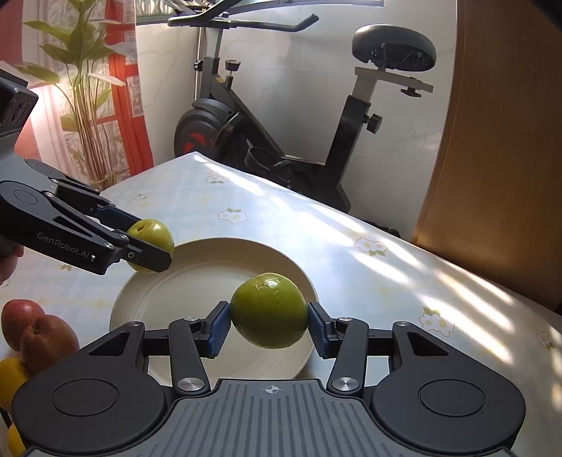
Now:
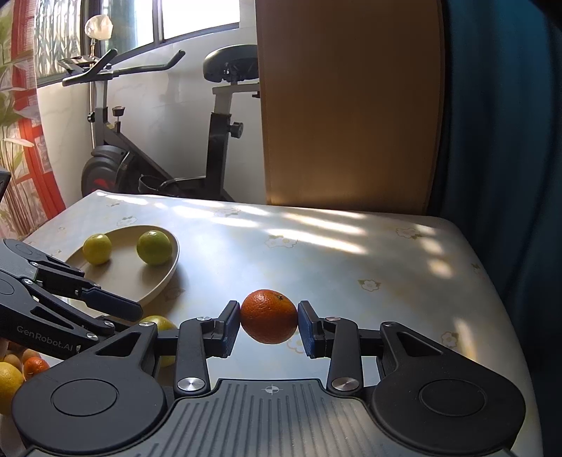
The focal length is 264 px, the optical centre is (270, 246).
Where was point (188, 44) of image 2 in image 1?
[321, 9]
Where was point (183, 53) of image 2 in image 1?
[316, 18]
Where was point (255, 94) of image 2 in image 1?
[405, 89]
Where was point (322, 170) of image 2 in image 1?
[488, 227]
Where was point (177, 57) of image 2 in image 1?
[308, 21]
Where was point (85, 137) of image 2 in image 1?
[188, 85]
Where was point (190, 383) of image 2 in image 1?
on the gripper
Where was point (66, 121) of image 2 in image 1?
[168, 65]
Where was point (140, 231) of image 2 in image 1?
[257, 250]
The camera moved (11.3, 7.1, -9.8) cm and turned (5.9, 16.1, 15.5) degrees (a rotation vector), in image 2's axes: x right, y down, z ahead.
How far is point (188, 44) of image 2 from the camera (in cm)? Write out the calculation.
In image 1: (321, 9)
Lens distortion: too large to triangulate
Depth ≈ 85.3 cm
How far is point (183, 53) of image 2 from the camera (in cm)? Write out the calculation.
In image 1: (316, 18)
Lens distortion: too large to triangulate
Depth ≈ 81.0 cm
